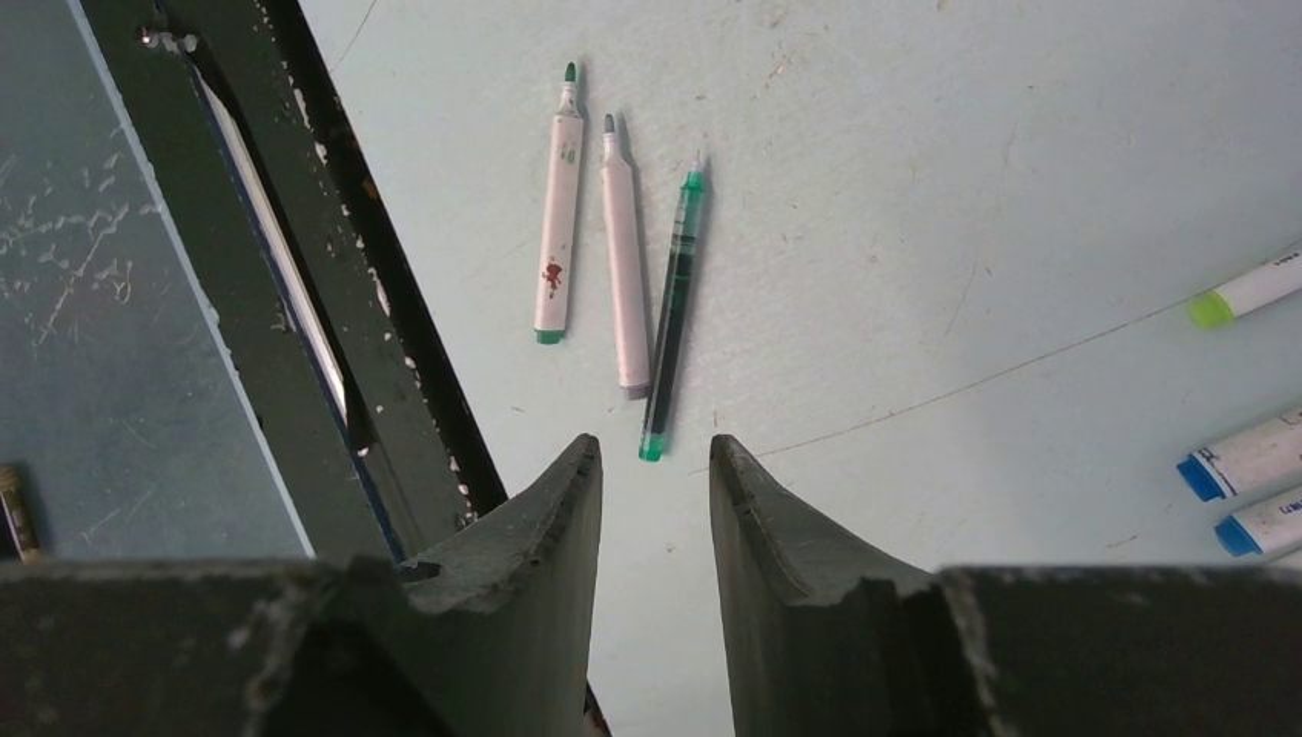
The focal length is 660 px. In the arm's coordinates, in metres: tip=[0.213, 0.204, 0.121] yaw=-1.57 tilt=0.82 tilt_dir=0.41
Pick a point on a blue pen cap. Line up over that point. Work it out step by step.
Blue pen cap: pixel (1190, 469)
Going straight down, the gripper lands at: (775, 372)
Offset right in the image ≈ 0.130 m
Offset up in the image ≈ -0.022 m
Image right, in the arm's axes = (cos(yaw), sin(yaw)) = (cos(-1.57), sin(-1.57)) = (0.001, -1.000)
Image up, in the arm's axes = (-sin(yaw), cos(yaw)) = (1.000, 0.001)
Move = offset right × image right + offset up × image up = 0.130 × (0.001, -1.000) + (-0.022) × (1.000, 0.001) = (-0.022, -0.130) m
Goal = tip + move = (0.213, 0.204) + (-0.022, -0.130) = (0.191, 0.074) m
Length of the move = √((-0.022)² + (-0.130)²) = 0.132 m
Lined up before the move (within 0.02 m)? 0.132 ≥ 0.02, so no
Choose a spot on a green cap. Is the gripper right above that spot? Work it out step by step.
Green cap: pixel (1209, 307)
Going straight down, the gripper lands at: (775, 372)
Offset right in the image ≈ 0.130 m
Offset up in the image ≈ 0.027 m
Image right, in the arm's axes = (cos(yaw), sin(yaw)) = (cos(-1.57), sin(-1.57)) = (0.001, -1.000)
Image up, in the arm's axes = (-sin(yaw), cos(yaw)) = (1.000, 0.001)
Move = offset right × image right + offset up × image up = 0.130 × (0.001, -1.000) + 0.027 × (1.000, 0.001) = (0.027, -0.130) m
Goal = tip + move = (0.213, 0.204) + (0.027, -0.130) = (0.240, 0.074) m
Length of the move = √(0.027² + (-0.130)²) = 0.133 m
Lined up (within 0.02 m)? 0.133 ≥ 0.02, so no
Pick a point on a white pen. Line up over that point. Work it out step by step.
White pen: pixel (616, 172)
Going straight down, the gripper lands at: (775, 372)
Offset right in the image ≈ -0.061 m
Offset up in the image ≈ 0.078 m
Image right, in the arm's axes = (cos(yaw), sin(yaw)) = (cos(-1.57), sin(-1.57)) = (0.001, -1.000)
Image up, in the arm's axes = (-sin(yaw), cos(yaw)) = (1.000, 0.001)
Move = offset right × image right + offset up × image up = -0.061 × (0.001, -1.000) + 0.078 × (1.000, 0.001) = (0.078, 0.061) m
Goal = tip + move = (0.213, 0.204) + (0.078, 0.061) = (0.291, 0.265) m
Length of the move = √(0.078² + 0.061²) = 0.099 m
Lined up before the move (within 0.02 m)? 0.099 ≥ 0.02, so no
